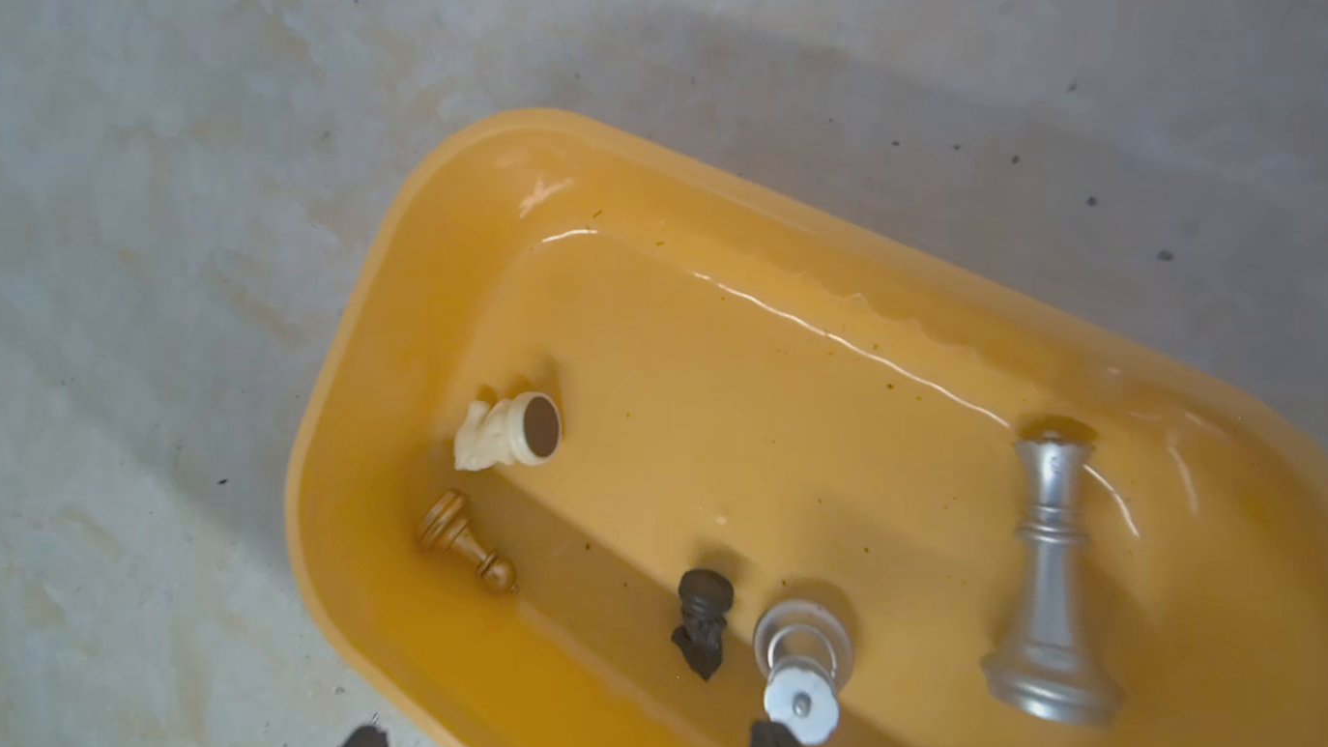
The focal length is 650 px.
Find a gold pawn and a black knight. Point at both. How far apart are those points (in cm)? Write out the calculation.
Gold pawn: pixel (460, 538), depth ≈ 24.1 cm
Black knight: pixel (703, 620), depth ≈ 20.9 cm
Gap across the image ≈ 8.5 cm
Depth gap = 24.1 − 20.9 = 3.2 cm
Straight-line distance = √(gap across the image² + depth gap²) = √(8.5² + 3.2²) = 9.1 cm
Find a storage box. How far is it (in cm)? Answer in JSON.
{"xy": [657, 223], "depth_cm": 22.8}
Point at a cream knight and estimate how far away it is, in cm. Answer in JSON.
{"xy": [505, 433], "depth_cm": 22.7}
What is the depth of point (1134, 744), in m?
0.17
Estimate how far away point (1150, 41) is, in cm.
18.5
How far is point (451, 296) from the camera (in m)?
0.23
